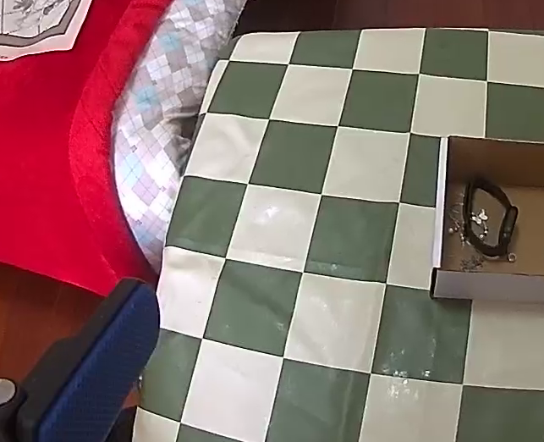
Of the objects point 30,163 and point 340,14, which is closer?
point 30,163

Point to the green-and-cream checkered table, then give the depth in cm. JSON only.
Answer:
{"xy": [332, 368], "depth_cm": 42.1}

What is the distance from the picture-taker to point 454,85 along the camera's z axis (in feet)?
1.683

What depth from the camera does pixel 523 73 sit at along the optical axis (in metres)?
0.499

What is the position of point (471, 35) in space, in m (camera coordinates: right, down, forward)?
(0.227, -0.211, 0.537)

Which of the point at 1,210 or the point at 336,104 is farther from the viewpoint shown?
the point at 1,210

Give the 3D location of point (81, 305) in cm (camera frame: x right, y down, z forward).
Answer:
(-38.9, 18.0, 100.3)

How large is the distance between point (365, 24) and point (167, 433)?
1043 millimetres

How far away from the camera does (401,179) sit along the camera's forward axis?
0.480 m

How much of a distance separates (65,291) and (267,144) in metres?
0.695

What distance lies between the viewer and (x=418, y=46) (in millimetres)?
547

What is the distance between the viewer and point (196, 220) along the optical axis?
1.679ft

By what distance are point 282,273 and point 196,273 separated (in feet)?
0.271

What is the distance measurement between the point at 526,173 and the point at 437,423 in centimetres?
23.5

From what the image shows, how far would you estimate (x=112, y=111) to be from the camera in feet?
1.802

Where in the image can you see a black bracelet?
(492, 212)

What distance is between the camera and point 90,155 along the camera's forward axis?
53.4 cm

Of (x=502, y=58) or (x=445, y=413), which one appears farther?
(x=502, y=58)

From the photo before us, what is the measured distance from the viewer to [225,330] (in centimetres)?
45.6
